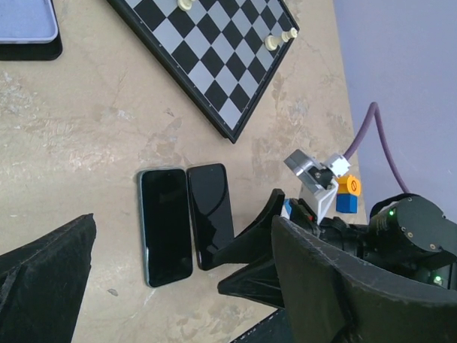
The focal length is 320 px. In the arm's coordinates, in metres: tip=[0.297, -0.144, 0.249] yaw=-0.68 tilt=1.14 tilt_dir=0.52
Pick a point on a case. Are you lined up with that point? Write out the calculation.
Case: at (12, 15)
Where the gripper would land if it went straight down: (47, 220)
Error right in the image ≈ -0.052 m
Error up in the image ≈ 0.198 m
Image right, in the arm's axes = (cos(yaw), sin(yaw)) = (cos(-0.68), sin(-0.68)) = (0.778, -0.629)
Image up, in the arm's axes = (-sin(yaw), cos(yaw)) = (0.629, 0.778)
Move = error right · image right + error up · image up = -0.052 · (0.778, -0.629) + 0.198 · (0.629, 0.778) = (0.084, 0.187) m
Goal = tip + move = (0.297, -0.144) + (0.084, 0.187) = (0.381, 0.043) m
Distance to move = √(0.084² + 0.187²) = 0.205 m
Lined up (within 0.02 m)? 0.205 ≥ 0.02, so no
